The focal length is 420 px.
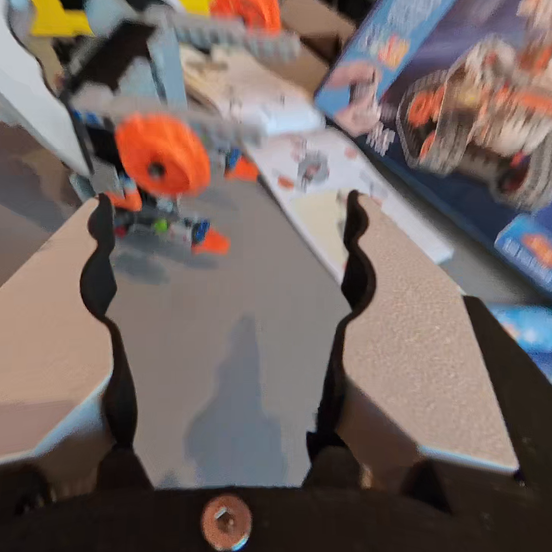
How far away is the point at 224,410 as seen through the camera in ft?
0.761

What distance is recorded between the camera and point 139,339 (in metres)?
0.239

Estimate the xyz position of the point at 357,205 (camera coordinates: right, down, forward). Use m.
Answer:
(0.023, -0.022, 0.125)

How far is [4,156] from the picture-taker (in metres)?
0.284

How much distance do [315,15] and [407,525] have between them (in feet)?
2.588

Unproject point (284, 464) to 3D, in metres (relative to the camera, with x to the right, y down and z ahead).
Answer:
(0.002, 0.093, 0.227)

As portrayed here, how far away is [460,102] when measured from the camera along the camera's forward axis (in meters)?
0.360

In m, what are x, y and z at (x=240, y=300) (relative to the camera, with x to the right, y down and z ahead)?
(-0.025, 0.014, 0.278)

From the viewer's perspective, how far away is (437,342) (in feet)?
0.275

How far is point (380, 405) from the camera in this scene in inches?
2.83

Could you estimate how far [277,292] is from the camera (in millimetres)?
292

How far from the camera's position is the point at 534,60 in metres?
0.330

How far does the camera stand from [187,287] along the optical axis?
27.0cm
